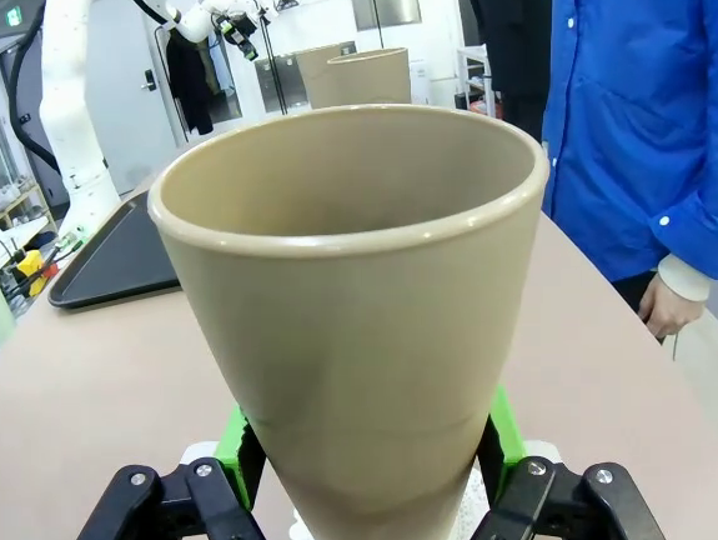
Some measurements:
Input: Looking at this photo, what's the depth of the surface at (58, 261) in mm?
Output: 859 millimetres
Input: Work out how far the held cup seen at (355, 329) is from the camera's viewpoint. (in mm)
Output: 66 millimetres
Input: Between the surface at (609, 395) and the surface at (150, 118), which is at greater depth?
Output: The surface at (150, 118)
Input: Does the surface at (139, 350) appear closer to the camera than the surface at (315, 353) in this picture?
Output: No
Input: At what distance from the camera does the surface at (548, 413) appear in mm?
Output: 224 millimetres
